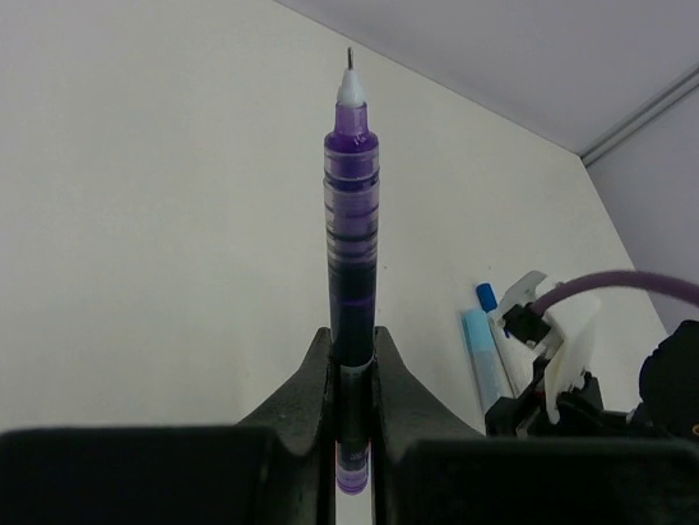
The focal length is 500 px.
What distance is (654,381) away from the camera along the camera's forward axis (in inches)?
8.00

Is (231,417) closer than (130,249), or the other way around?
(231,417)

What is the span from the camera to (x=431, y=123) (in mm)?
674

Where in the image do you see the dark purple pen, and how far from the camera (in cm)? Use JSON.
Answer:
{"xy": [350, 252], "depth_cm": 9.5}

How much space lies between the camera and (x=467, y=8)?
69.2 cm

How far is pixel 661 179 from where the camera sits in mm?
873

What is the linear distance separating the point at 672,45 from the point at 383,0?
1.623 ft

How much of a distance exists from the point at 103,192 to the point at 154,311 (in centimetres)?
9.3

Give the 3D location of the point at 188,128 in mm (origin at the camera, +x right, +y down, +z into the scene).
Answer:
(-134, -111, 419)

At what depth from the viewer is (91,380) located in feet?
0.916

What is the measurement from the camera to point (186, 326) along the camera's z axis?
327 millimetres

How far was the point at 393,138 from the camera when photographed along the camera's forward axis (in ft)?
1.955

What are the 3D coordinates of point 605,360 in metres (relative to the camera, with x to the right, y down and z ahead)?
(0.320, 0.123, 0.612)

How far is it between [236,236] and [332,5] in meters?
0.424

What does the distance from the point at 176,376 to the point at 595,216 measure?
30.06 inches

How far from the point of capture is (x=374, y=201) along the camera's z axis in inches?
3.55

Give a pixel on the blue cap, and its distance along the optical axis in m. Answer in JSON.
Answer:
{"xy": [486, 296], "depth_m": 0.518}

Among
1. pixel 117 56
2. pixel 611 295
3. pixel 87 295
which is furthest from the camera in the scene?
pixel 611 295

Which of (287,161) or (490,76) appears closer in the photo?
(287,161)
